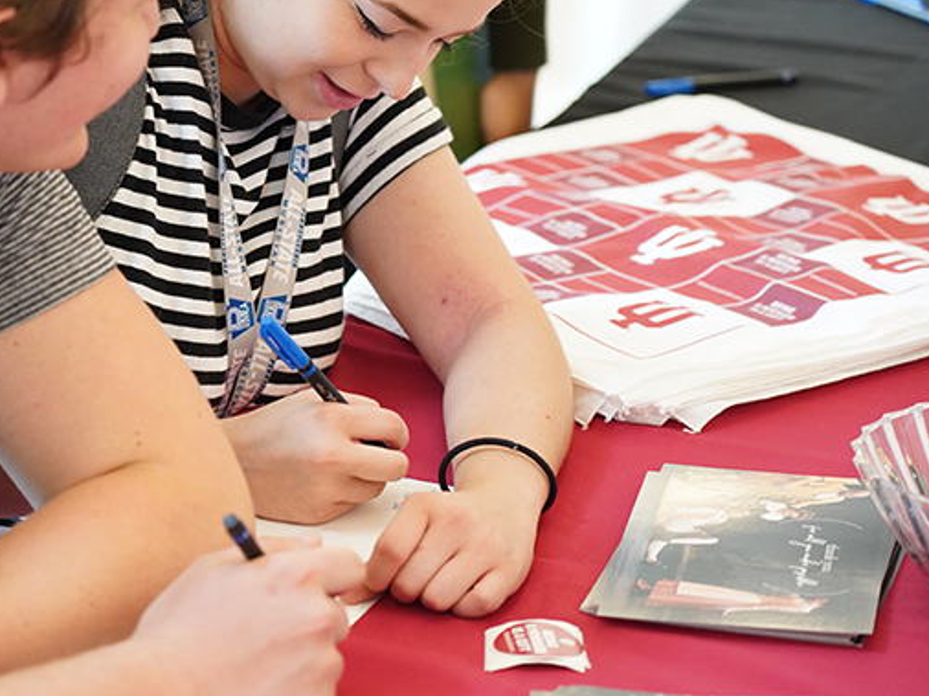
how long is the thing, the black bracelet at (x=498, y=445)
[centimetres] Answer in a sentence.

Taking its longest dimension, the black bracelet at (x=498, y=445) measures about 6.2 cm.

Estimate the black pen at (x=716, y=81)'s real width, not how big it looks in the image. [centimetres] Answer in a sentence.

To grasp the black pen at (x=716, y=81), the gripper must open about 1.2 cm.

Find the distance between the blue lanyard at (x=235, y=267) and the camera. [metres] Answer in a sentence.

Along the camera's viewing axis, the blue lanyard at (x=235, y=267) is 1.305 m out.

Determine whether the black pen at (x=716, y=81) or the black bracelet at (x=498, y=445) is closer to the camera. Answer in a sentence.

Of the black pen at (x=716, y=81) and the black bracelet at (x=498, y=445), the shallower in depth is the black bracelet.

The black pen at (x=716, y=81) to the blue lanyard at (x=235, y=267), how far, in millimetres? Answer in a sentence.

A straight line from the black pen at (x=716, y=81) to the blue lanyard at (x=235, y=267) would be 628 mm long.

